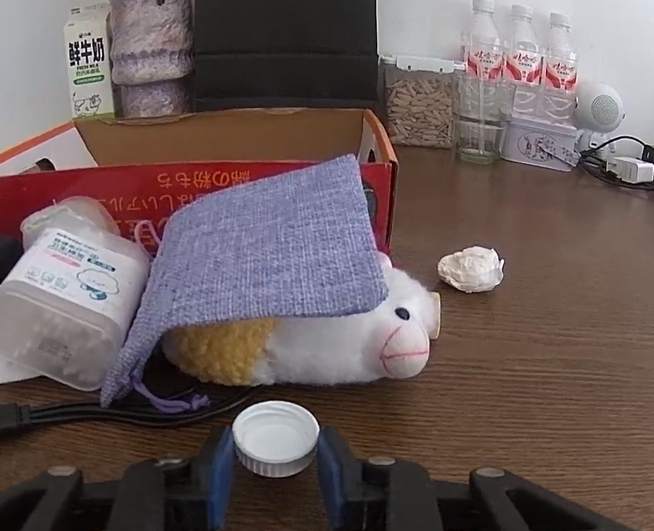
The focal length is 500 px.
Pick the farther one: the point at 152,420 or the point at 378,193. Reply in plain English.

The point at 378,193 is further.

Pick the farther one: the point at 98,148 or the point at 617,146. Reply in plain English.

The point at 617,146 is further.

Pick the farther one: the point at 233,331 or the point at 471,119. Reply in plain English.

The point at 471,119 is further.

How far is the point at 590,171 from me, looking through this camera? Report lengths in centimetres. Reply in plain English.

Estimated at 62.5 centimeters.

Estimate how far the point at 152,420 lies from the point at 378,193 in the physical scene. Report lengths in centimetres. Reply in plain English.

19.0 centimeters

